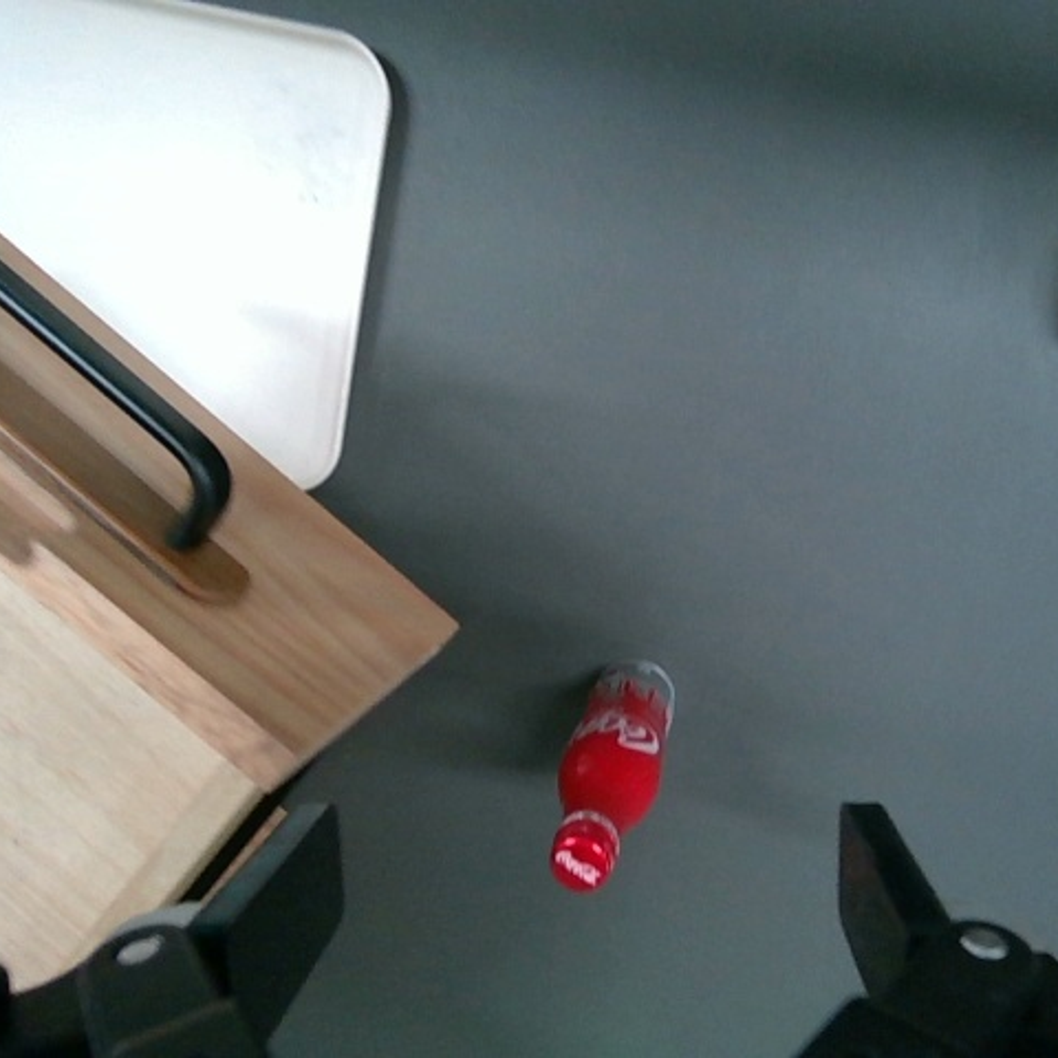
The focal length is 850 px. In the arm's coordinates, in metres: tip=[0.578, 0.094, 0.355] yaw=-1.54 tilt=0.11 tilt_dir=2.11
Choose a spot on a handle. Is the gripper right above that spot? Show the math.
Handle: at (73, 353)
Where the gripper would land: (680, 505)
Offset right in the picture ≈ -0.160 m
Offset up in the picture ≈ 0.090 m
Picture right, in the arm's axes = (cos(yaw), sin(yaw)) = (cos(-1.54), sin(-1.54)) = (0.031, -1.000)
Picture up, in the arm's axes = (-sin(yaw), cos(yaw)) = (1.000, 0.031)
Move = offset right × picture right + offset up × picture up = -0.160 × (0.031, -1.000) + 0.090 × (1.000, 0.031) = (0.085, 0.163) m
Target = tip + move = (0.578, 0.094) + (0.085, 0.163) = (0.663, 0.257) m
Length of the move = √(0.085² + 0.163²) = 0.184 m
Lined up (within 0.02 m)? 0.184 ≥ 0.02, so no
